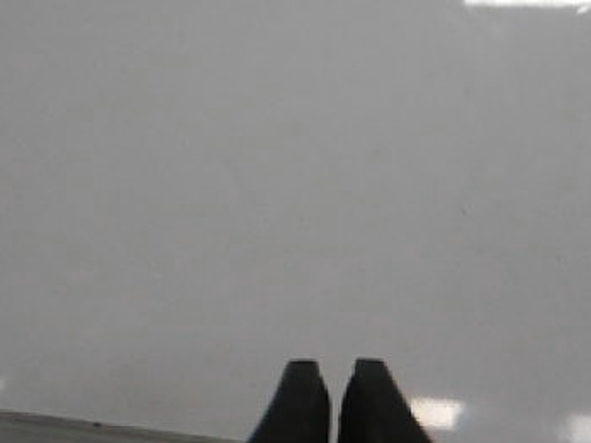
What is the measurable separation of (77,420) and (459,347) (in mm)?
124

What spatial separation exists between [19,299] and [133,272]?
38 millimetres

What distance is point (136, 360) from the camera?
0.276 metres

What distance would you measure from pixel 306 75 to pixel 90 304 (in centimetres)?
10.6

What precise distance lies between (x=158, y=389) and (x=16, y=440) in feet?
0.150

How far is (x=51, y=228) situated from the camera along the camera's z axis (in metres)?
0.286

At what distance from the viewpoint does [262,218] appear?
282 millimetres

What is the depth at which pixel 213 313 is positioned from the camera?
0.910 feet

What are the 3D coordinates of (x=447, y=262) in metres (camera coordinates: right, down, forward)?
(0.050, 0.013, 0.275)

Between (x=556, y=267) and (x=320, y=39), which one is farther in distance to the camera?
(x=320, y=39)

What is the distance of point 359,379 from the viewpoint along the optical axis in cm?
10.8

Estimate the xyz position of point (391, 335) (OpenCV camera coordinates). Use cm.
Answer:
(3.1, 3.7, 27.2)

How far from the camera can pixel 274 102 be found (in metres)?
0.290

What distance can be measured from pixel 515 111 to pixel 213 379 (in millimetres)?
136

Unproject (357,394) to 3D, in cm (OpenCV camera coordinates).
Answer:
(0.8, 2.1, 10.3)

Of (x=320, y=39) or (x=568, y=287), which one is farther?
(x=320, y=39)

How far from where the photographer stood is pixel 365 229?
0.916ft

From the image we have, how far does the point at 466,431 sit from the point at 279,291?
0.243 feet

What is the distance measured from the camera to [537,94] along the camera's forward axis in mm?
285

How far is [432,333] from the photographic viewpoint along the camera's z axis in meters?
0.271
